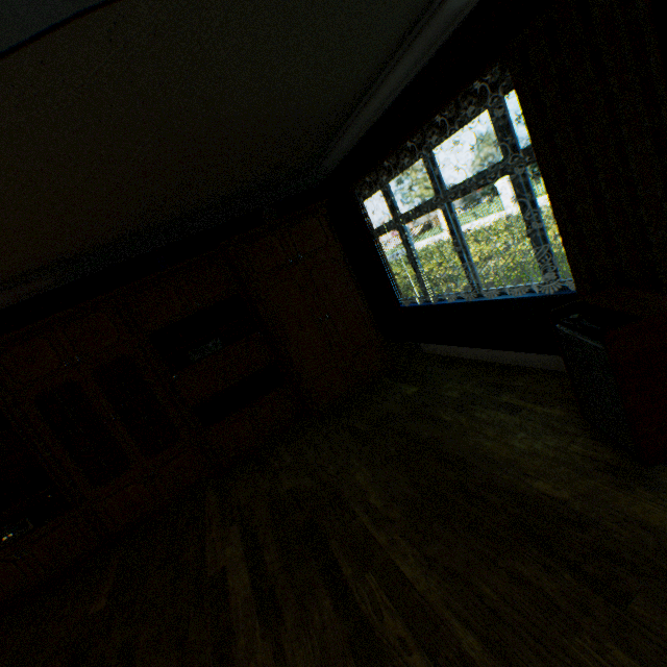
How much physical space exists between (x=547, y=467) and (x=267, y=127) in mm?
3606

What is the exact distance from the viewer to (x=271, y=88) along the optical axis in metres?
2.54

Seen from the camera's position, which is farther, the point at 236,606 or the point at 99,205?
the point at 99,205

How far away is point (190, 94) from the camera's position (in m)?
2.18

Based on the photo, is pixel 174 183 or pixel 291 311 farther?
pixel 291 311

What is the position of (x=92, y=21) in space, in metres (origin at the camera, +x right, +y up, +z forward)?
(-1.04, 1.35, 1.44)

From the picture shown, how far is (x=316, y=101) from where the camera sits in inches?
121

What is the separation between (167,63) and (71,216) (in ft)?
6.30

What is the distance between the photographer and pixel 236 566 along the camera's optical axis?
2682 millimetres

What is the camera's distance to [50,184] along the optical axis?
2.43 meters

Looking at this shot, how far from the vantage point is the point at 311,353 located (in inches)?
174

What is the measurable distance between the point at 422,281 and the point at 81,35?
3.88 meters

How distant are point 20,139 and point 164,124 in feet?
2.74

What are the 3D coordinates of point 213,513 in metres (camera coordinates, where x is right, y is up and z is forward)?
(-1.28, -1.92, 3.56)

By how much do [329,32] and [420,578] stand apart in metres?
3.49

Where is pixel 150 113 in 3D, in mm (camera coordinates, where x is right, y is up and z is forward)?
(-1195, 1441, 2180)

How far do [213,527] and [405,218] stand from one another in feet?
13.3

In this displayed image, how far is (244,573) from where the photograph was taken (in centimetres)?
257

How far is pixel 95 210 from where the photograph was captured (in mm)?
3119

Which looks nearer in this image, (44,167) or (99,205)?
(44,167)

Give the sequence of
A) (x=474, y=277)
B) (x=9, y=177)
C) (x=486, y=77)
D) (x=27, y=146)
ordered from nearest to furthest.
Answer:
(x=27, y=146) < (x=9, y=177) < (x=486, y=77) < (x=474, y=277)

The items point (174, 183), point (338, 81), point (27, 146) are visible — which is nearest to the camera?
point (27, 146)

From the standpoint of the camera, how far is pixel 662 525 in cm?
165
